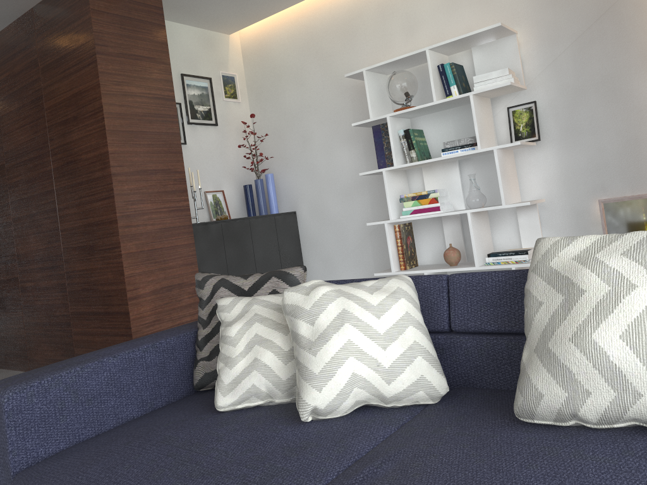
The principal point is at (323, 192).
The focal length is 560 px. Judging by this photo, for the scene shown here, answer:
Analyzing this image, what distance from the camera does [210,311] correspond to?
1.92m

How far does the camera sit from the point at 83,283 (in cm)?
363

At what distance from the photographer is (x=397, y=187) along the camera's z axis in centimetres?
394

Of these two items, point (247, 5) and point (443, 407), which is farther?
point (247, 5)

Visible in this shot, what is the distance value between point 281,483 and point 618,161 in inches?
113

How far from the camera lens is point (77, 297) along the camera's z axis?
369 centimetres

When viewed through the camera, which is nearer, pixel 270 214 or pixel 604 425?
pixel 604 425

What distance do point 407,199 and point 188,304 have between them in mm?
1612

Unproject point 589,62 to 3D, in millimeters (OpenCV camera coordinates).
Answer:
(1575, -772, 3301)

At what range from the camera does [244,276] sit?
1961 mm

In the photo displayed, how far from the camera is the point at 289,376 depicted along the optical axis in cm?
155

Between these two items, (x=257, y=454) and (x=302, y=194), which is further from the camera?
(x=302, y=194)

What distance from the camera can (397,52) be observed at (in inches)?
161

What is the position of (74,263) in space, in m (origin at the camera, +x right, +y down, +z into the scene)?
(-1.64, 0.46, 3.68)

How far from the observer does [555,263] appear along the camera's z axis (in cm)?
132

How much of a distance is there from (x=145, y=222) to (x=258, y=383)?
2203 mm

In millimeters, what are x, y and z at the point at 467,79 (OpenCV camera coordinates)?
(955, -754, 3707)

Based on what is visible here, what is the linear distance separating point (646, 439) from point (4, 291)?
4.55 meters

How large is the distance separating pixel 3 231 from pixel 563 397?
434 centimetres

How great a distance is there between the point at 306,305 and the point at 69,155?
271 cm

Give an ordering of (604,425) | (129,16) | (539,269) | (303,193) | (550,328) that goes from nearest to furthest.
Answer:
1. (604,425)
2. (550,328)
3. (539,269)
4. (129,16)
5. (303,193)

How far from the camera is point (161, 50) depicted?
149 inches

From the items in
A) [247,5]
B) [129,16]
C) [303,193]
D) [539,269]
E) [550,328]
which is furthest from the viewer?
[303,193]
